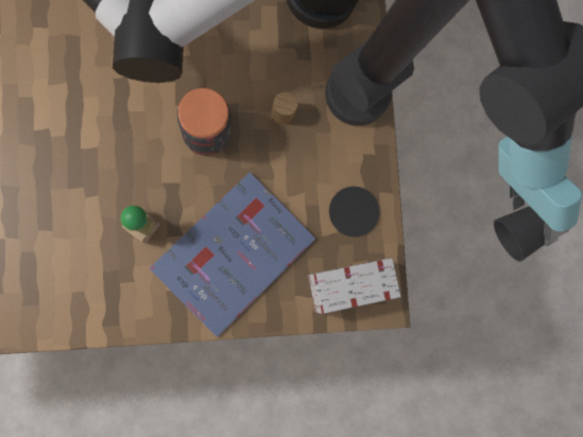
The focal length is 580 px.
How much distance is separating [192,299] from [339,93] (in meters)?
0.439

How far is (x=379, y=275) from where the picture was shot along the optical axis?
3.127 feet

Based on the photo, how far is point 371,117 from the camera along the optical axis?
1020 millimetres

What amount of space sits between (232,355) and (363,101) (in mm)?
948

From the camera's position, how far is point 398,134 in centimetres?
175.1

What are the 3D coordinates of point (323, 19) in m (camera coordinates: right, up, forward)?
(0.056, 0.353, 1.033)

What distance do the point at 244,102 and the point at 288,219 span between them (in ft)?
0.736

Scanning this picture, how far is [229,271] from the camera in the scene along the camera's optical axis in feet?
3.239

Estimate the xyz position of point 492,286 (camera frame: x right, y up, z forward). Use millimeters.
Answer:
(598, -205, 1727)

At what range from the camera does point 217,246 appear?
99.0 centimetres

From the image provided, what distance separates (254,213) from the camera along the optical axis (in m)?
1.004

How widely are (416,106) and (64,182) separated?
1.133m

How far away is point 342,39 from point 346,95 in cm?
16.2

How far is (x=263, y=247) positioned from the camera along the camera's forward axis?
998 millimetres

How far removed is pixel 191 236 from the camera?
987mm

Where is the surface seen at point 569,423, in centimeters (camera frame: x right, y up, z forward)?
(82.0, -60.6, 170.4)

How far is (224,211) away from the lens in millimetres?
998

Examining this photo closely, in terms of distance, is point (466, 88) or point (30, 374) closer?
point (30, 374)

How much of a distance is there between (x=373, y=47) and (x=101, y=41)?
0.498 metres
